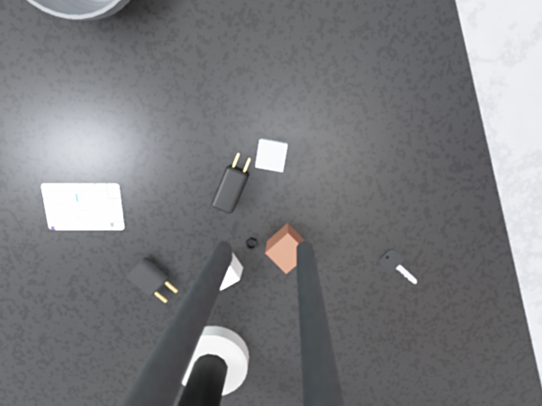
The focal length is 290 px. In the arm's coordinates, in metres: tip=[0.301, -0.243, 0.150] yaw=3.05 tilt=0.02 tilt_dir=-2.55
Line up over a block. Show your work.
Block: pixel (271, 155)
Spot straight below the gripper: (277, 170)
Offset right in the image ~ -0.005 m
Offset up in the image ~ 0.020 m
Image right, in the arm's axes = (cos(yaw), sin(yaw)) = (cos(3.05), sin(3.05)) = (-0.996, 0.091)
Image up, in the arm's axes = (-sin(yaw), cos(yaw)) = (-0.091, -0.996)
Move = offset right * image right + offset up * image up = -0.005 * (-0.996, 0.091) + 0.020 * (-0.091, -0.996) = (0.003, -0.020) m
New position = tip + move = (0.301, -0.243) + (0.003, -0.020) = (0.304, -0.263) m
Distance to move = sqrt(0.003**2 + (-0.020)**2) = 0.02022 m
Lined up to begin with (within 0.02 m)? 0.02022 >= 0.02, so no
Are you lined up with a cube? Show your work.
Cube: pixel (284, 248)
Spot straight below the gripper: (277, 170)
Offset right in the image ~ 0.006 m
Offset up in the image ~ -0.079 m
Image right, in the arm's axes = (cos(yaw), sin(yaw)) = (cos(3.05), sin(3.05)) = (-0.996, 0.091)
Image up, in the arm's axes = (-sin(yaw), cos(yaw)) = (-0.091, -0.996)
Move = offset right * image right + offset up * image up = 0.006 * (-0.996, 0.091) + (-0.079) * (-0.091, -0.996) = (0.001, 0.079) m
New position = tip + move = (0.301, -0.243) + (0.001, 0.079) = (0.302, -0.164) m
Distance to move = sqrt(0.001**2 + 0.079**2) = 0.079 m
Lined up (within 0.02 m)? 0.079 >= 0.02, so no
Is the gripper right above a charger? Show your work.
Charger: pixel (149, 278)
Spot straight below the gripper: (277, 170)
Offset right in the image ~ -0.149 m
Offset up in the image ~ -0.123 m
Image right, in the arm's axes = (cos(yaw), sin(yaw)) = (cos(3.05), sin(3.05)) = (-0.996, 0.091)
Image up, in the arm's axes = (-sin(yaw), cos(yaw)) = (-0.091, -0.996)
Move = offset right * image right + offset up * image up = -0.149 * (-0.996, 0.091) + (-0.123) * (-0.091, -0.996) = (0.160, 0.109) m
New position = tip + move = (0.301, -0.243) + (0.160, 0.109) = (0.461, -0.134) m
Distance to move = sqrt(0.160**2 + 0.109**2) = 0.194 m
Lined up (within 0.02 m)? 0.194 >= 0.02, so no
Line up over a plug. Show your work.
Plug: pixel (230, 187)
Spot straight below the gripper: (277, 170)
Offset right in the image ~ -0.049 m
Offset up in the image ~ -0.015 m
Image right, in the arm's axes = (cos(yaw), sin(yaw)) = (cos(3.05), sin(3.05)) = (-0.996, 0.091)
Image up, in the arm's axes = (-sin(yaw), cos(yaw)) = (-0.091, -0.996)
Move = offset right * image right + offset up * image up = -0.049 * (-0.996, 0.091) + (-0.015) * (-0.091, -0.996) = (0.050, 0.010) m
New position = tip + move = (0.301, -0.243) + (0.050, 0.010) = (0.351, -0.233) m
Distance to move = sqrt(0.050**2 + 0.010**2) = 0.051 m
Lined up to begin with (within 0.02 m)? 0.051 >= 0.02, so no
